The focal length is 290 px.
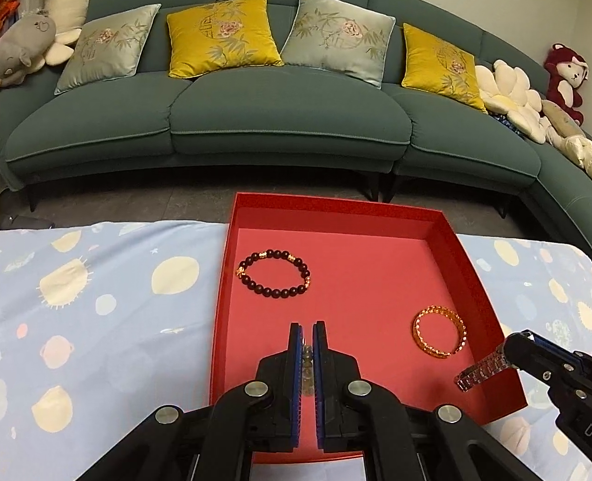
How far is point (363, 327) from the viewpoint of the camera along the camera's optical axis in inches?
9.80

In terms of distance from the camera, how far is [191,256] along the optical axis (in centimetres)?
28.5

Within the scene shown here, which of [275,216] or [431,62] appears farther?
[431,62]

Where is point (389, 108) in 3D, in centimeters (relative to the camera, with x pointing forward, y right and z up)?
(79.7, 28.2, 41.2)

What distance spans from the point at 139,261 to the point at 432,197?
1182mm

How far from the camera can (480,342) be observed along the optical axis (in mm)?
223

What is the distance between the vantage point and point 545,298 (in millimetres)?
298

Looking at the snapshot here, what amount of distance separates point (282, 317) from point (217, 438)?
19.4 centimetres

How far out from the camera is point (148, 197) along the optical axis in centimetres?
95.5

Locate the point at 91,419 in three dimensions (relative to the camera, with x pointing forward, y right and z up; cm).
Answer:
(15.2, -16.6, -13.7)

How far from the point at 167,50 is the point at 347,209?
1124 millimetres

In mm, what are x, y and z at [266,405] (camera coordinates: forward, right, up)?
(72, -9, -47)

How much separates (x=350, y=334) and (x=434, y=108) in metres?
0.95

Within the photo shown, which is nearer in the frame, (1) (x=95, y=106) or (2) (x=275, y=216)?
(2) (x=275, y=216)

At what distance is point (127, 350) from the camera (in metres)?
0.20

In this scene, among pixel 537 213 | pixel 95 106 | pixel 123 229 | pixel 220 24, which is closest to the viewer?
pixel 123 229

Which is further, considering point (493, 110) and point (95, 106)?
point (493, 110)

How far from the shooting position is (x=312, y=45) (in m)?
0.93

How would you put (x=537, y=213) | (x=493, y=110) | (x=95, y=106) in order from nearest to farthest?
(x=95, y=106)
(x=537, y=213)
(x=493, y=110)

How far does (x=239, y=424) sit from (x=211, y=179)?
1080 mm

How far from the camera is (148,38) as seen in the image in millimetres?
874

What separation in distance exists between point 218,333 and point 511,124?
1.44m

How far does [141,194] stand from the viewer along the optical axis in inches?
37.98
